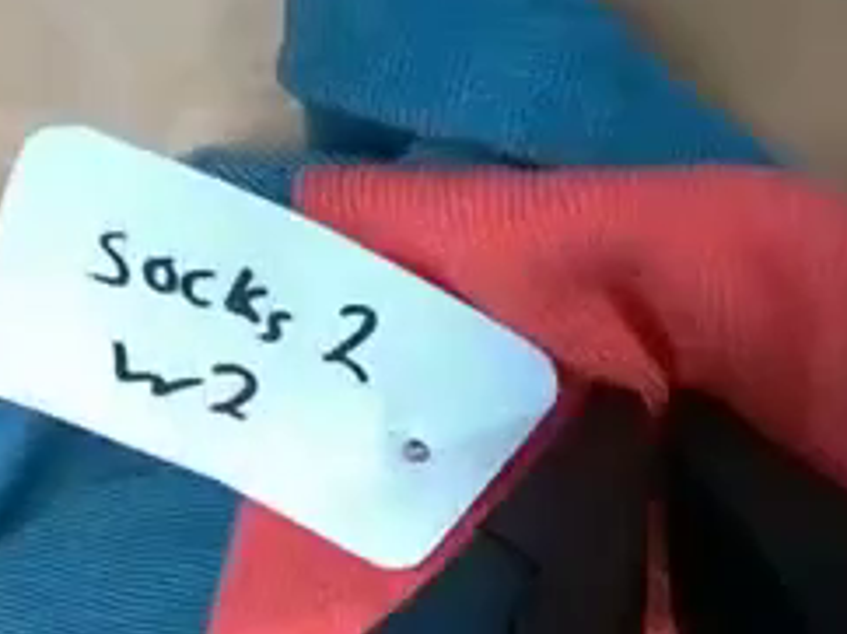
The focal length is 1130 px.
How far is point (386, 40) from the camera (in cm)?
10.6
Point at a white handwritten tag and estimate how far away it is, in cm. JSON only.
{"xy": [257, 390], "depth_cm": 10.9}
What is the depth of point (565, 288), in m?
0.10
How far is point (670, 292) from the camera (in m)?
0.10
